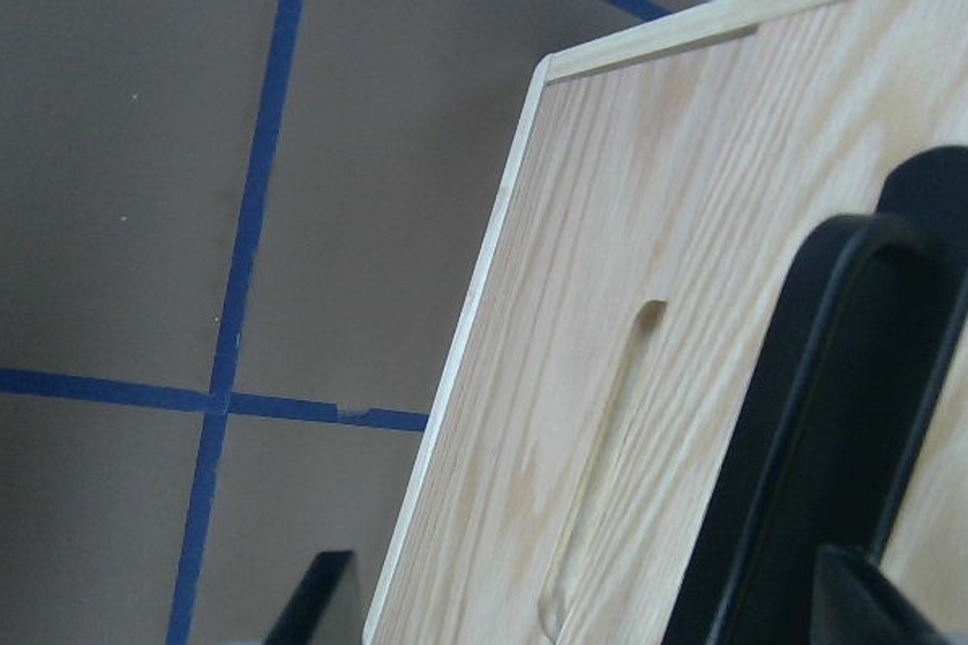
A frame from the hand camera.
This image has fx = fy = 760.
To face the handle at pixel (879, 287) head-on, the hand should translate 0.06m to the right and 0.06m up.
